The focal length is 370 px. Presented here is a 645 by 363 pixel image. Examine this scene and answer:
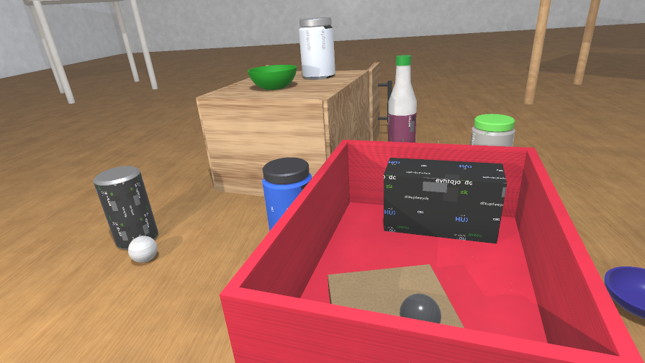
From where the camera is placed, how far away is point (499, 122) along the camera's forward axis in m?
0.64

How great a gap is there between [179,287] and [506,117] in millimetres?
602

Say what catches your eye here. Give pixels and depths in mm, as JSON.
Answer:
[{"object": "box", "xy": [444, 199], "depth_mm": 540}, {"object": "jar", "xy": [317, 48], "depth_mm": 763}, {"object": "bottle", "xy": [402, 104], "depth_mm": 777}, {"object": "bowl", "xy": [273, 78], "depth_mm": 691}]

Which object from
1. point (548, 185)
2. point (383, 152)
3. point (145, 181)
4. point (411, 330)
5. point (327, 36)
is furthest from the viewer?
point (145, 181)

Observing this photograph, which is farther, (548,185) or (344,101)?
(344,101)

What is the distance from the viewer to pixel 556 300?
0.37m

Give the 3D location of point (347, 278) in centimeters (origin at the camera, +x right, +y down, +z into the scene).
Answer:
(3.0, 11.8, 45.7)

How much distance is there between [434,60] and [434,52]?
33.5cm

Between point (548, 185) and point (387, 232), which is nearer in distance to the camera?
point (548, 185)

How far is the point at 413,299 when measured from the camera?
364mm

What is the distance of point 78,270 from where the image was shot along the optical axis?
56.2 centimetres

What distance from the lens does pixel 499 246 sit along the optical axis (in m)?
0.54

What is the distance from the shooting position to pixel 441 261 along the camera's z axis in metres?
0.52

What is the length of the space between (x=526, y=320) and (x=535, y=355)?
199mm

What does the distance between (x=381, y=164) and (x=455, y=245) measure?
18.1 cm

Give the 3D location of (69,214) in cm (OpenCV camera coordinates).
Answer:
(-49.1, 6.5, 72.7)

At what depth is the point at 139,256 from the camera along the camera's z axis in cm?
54.8

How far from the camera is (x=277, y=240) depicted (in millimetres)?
393
